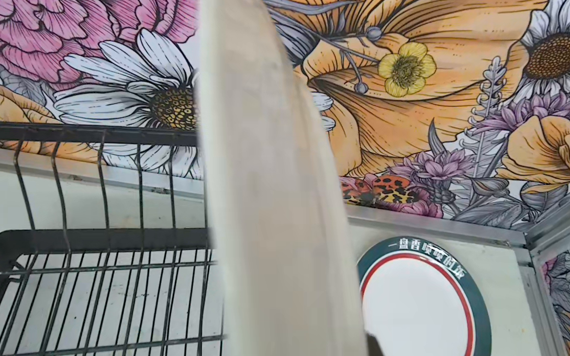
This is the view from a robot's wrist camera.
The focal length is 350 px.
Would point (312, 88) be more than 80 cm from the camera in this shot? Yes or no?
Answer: no
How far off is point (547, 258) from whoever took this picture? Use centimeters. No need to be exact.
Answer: Depth: 55 cm.
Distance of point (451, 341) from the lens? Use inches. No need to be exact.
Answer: About 17 in.
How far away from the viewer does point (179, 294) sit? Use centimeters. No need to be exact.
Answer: 45 cm.
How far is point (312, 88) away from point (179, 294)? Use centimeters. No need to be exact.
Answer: approx 28 cm
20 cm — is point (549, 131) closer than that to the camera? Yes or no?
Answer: no
